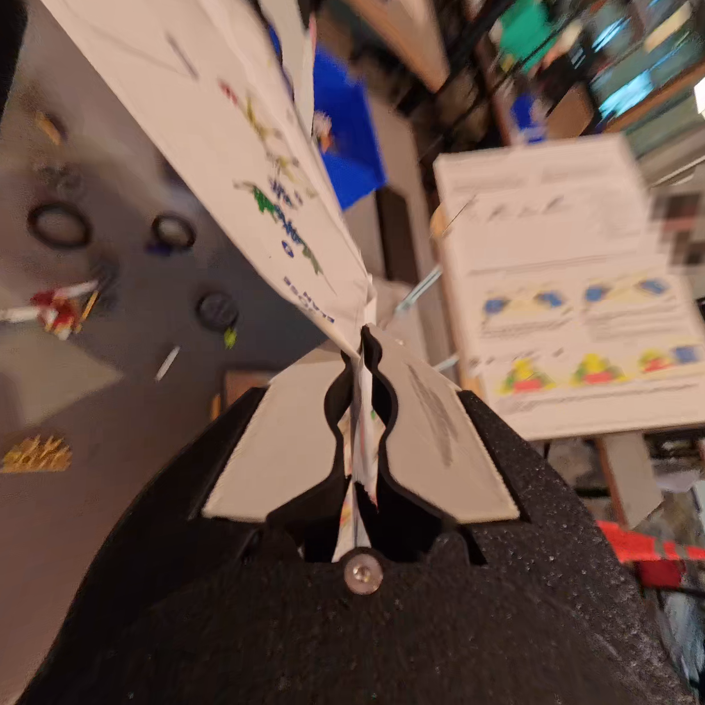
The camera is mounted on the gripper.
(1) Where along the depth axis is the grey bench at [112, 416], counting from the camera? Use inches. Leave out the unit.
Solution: 12.2
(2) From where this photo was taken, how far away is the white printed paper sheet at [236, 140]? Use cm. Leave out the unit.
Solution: 14.1
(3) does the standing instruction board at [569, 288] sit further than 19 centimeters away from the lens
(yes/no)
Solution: Yes
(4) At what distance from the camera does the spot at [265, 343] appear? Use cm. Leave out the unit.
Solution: 42.9
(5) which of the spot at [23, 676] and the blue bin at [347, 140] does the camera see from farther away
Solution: blue bin at [347, 140]
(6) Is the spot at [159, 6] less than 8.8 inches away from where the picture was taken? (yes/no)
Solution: Yes
